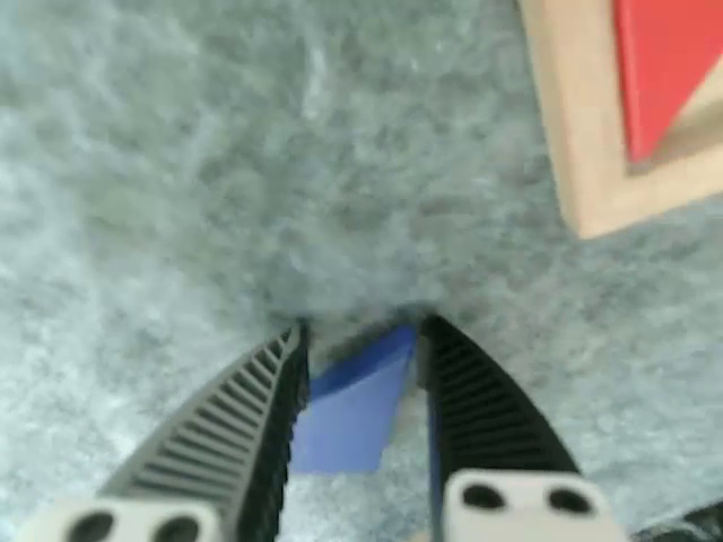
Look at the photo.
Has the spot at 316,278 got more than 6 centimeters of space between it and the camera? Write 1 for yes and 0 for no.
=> 1
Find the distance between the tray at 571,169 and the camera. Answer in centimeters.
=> Around 9.2 centimeters.
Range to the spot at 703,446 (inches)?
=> Around 6.4 inches.
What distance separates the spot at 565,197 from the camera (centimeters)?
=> Around 10.0 centimeters.
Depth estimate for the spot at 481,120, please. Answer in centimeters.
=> Around 9.1 centimeters.
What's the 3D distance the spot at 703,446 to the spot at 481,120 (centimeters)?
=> Around 14.0 centimeters.
